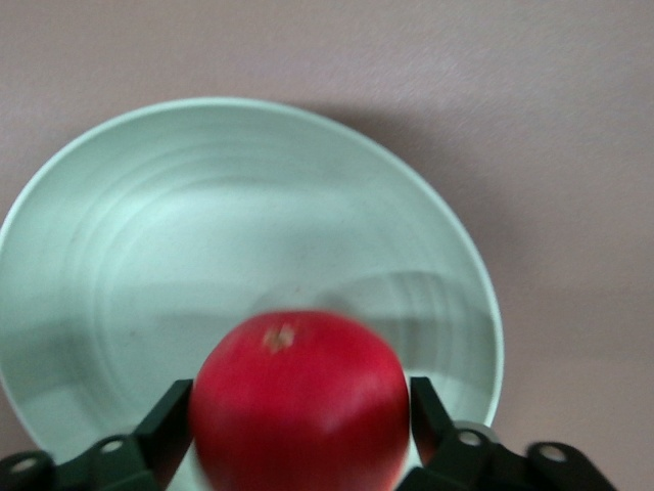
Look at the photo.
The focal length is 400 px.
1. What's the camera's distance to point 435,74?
About 0.157 meters
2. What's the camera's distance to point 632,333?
About 0.180 meters
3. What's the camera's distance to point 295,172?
About 0.164 meters
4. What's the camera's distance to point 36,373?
About 0.191 meters
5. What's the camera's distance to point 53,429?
About 0.196 meters
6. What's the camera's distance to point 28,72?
About 0.168 meters
